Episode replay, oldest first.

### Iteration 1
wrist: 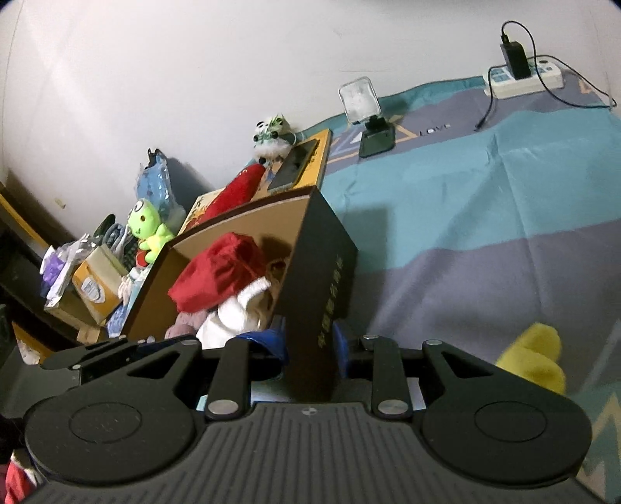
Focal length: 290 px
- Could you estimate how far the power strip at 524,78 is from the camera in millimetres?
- 337 millimetres
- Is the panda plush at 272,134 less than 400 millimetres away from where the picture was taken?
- no

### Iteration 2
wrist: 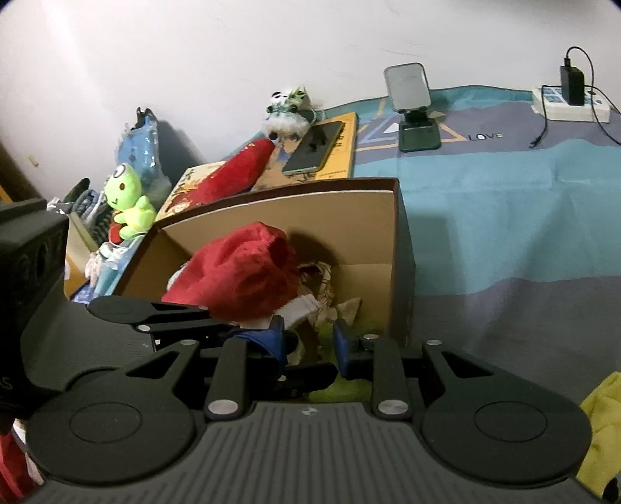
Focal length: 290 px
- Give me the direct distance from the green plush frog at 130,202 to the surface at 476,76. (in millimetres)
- 805 millimetres
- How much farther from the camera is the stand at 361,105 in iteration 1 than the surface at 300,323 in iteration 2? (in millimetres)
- 255 millimetres
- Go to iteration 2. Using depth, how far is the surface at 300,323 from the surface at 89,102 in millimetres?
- 1002 millimetres
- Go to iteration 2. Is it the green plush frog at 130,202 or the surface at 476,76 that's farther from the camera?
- the green plush frog at 130,202
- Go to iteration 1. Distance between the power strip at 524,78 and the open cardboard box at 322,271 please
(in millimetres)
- 500 millimetres
